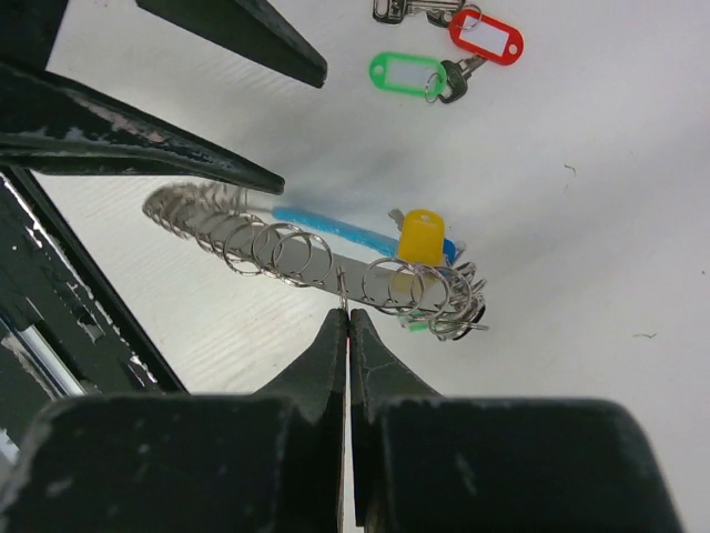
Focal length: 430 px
<question>open gripper how much for the green-tagged key at column 401, row 72? Give it in mm. Roughly is fine. Format: JSON</question>
<answer>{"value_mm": 23}</answer>
<question>What depth would a depth sensor at the camera report for the green-tagged key at column 401, row 72? Give it in mm. Roughly is fine. Format: JSON</question>
<answer>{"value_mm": 269}</answer>
<question>I'd like the real length of the green-tagged key at column 401, row 72, please. Give it in mm. Roughly is fine. Format: JSON</question>
<answer>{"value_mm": 47}</answer>
